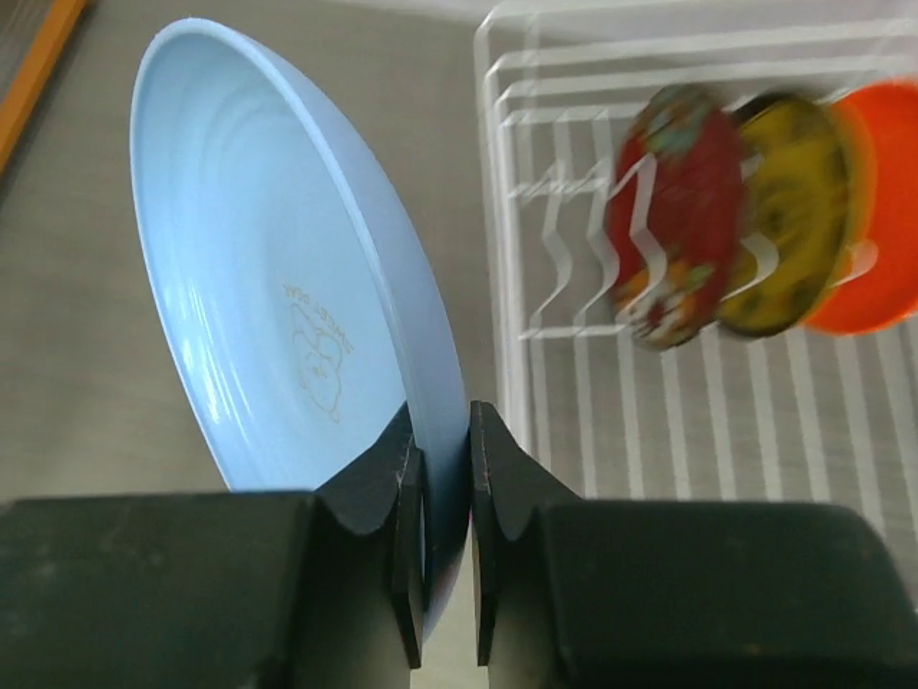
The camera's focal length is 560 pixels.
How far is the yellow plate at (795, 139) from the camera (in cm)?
31.9
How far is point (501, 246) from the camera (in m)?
0.434
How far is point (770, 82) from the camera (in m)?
0.440
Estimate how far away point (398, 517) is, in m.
0.075
